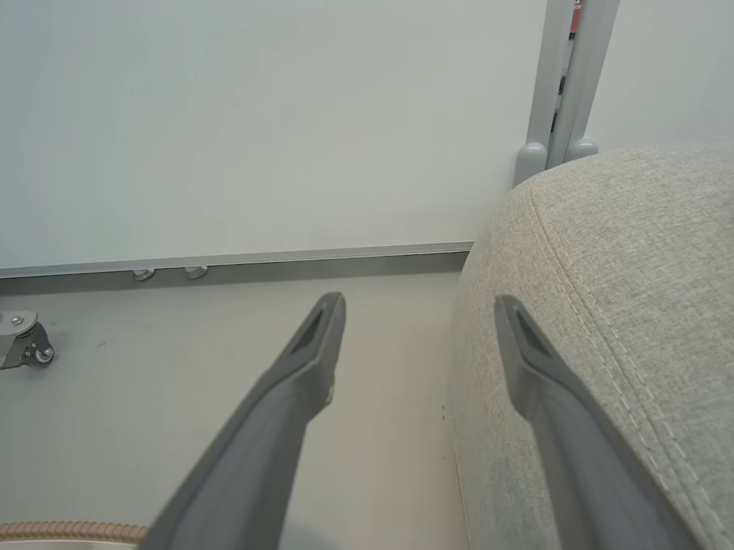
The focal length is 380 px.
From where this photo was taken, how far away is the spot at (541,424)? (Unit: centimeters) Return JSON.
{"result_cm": 7.3}
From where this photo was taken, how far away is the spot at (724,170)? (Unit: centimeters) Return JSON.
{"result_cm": 17.1}
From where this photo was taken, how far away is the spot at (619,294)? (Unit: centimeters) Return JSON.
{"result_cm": 14.3}
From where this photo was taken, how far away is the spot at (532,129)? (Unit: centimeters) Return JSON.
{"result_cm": 46.2}
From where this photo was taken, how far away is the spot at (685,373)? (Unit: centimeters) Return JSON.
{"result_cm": 11.2}
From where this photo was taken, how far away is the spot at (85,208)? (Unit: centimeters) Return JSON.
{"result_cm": 57.6}
